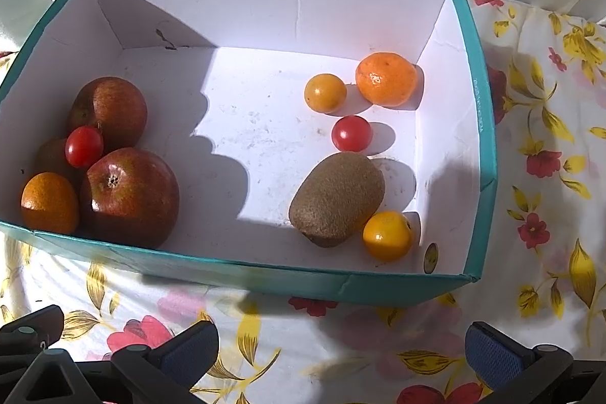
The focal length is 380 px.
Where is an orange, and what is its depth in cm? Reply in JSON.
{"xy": [384, 75], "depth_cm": 26.5}
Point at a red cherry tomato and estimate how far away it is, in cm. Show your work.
Location: (350, 130)
Edges: (331, 133), (372, 133)
Size in the image = 372 - 331 = 41 px
Real size ~ 2.9 cm
Distance from the camera = focal length * real size / size in the image = 380 * 2.9 / 41 = 26.9 cm
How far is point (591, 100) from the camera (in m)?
0.326
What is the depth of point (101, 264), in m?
0.234
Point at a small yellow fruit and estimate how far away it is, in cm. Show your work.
Location: (387, 234)
Edges: (379, 212), (396, 260)
Size in the image = sqrt((396 - 379)**2 + (260 - 212)**2) = 51 px
Real size ~ 3.2 cm
Distance from the camera = focal length * real size / size in the image = 380 * 3.2 / 51 = 23.8 cm
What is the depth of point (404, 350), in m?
0.246
